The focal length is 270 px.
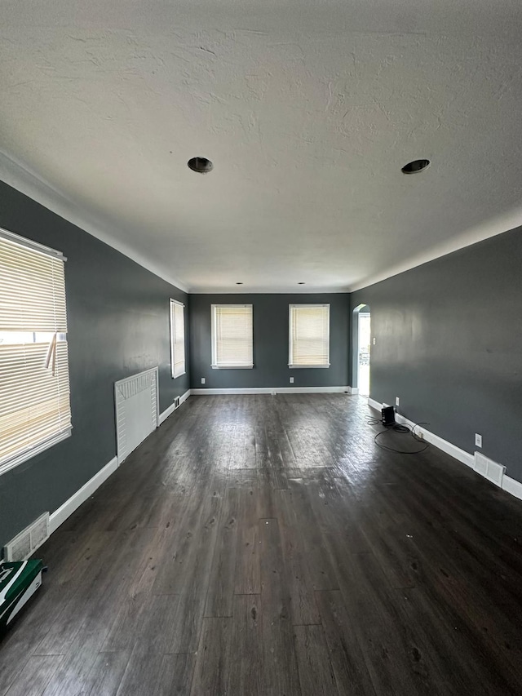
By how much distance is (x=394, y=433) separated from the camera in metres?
3.86

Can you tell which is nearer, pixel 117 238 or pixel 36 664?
pixel 36 664

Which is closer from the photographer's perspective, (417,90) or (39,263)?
(417,90)

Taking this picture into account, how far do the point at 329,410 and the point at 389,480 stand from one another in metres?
2.49

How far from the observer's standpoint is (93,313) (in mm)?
2455

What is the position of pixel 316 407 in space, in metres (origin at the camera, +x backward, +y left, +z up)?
(-5.26, -1.08, -1.17)

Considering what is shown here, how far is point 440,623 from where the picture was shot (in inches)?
51.4

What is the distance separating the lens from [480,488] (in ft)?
8.11

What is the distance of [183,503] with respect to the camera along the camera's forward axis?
2.27m

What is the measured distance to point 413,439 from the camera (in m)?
3.62

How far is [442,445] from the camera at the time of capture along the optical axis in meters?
3.26

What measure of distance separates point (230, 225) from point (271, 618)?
8.98ft

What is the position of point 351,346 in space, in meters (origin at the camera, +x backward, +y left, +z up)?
(-6.41, -2.17, 0.04)

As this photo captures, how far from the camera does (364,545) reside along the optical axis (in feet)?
5.88

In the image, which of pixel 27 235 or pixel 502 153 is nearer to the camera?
pixel 502 153

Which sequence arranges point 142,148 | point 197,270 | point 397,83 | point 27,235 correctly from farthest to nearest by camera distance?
point 197,270
point 27,235
point 142,148
point 397,83

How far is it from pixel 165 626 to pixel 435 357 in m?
3.59

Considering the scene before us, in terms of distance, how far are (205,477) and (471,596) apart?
2.08m

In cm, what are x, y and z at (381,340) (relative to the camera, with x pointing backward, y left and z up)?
(-486, -218, 13)

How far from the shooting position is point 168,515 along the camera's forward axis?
6.91 feet

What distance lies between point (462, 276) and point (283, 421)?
3.09 m

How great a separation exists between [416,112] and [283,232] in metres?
1.54

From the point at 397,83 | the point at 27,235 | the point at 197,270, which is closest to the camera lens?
the point at 397,83
